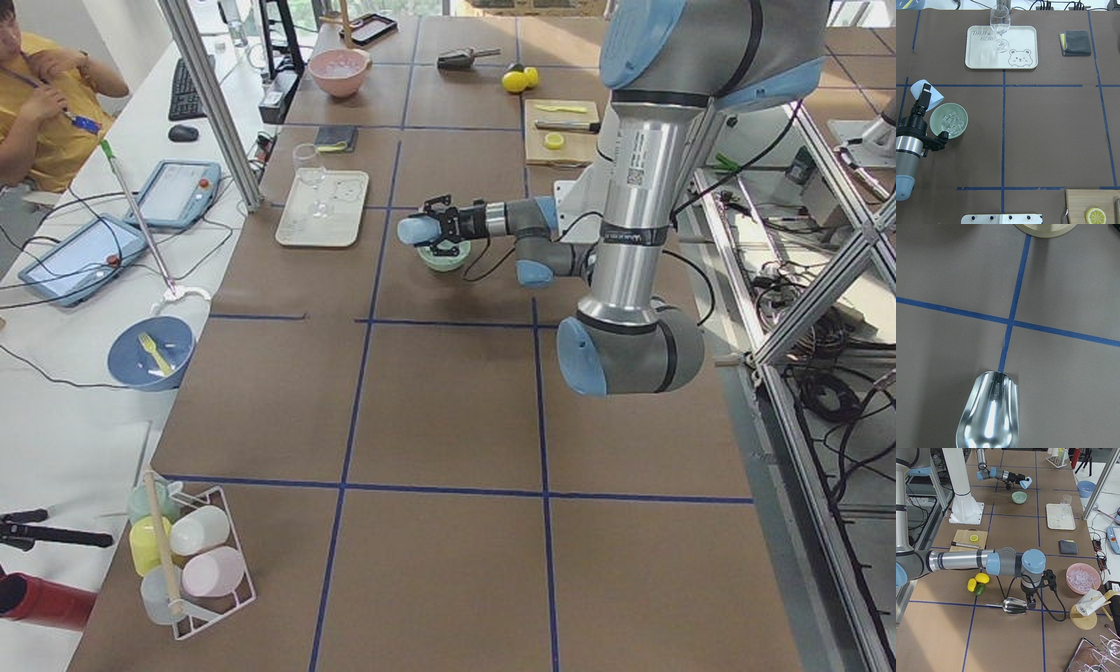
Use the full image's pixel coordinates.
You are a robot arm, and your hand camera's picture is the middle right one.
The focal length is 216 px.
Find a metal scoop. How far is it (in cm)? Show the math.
Position in the image: (988, 415)
Edge pixels: (964, 409), (1018, 409)
Size in pixels = 1018 − 964 = 54 px
Real size ≈ 8.9 cm
Distance = focal length × real size ÷ size in pixels = 216 × 8.9 ÷ 54 = 35.6 cm
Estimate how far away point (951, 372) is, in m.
0.38
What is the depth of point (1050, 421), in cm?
37.6
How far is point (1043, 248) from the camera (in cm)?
38.2
